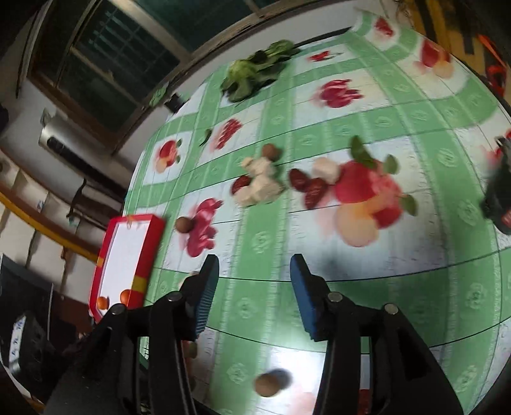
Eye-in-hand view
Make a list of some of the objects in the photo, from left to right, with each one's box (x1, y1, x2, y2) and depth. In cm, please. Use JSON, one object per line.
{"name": "red white box", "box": [89, 214, 165, 322], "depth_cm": 36.2}
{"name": "small orange fruit", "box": [96, 297, 109, 310], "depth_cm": 29.9}
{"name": "small orange fruit", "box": [120, 289, 131, 306], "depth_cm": 24.3}
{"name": "brown round nut", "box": [174, 216, 194, 233], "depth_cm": 26.4}
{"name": "green leafy vegetable", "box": [220, 40, 299, 102], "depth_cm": 37.1}
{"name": "brown round nut", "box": [262, 143, 281, 162], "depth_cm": 23.1}
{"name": "red dried date", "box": [304, 177, 328, 209], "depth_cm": 18.1}
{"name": "green leafy vegetable", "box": [350, 136, 377, 170], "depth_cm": 17.8}
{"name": "green leafy vegetable", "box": [383, 155, 399, 175], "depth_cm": 15.1}
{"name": "green leafy vegetable", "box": [399, 194, 418, 216], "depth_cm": 12.9}

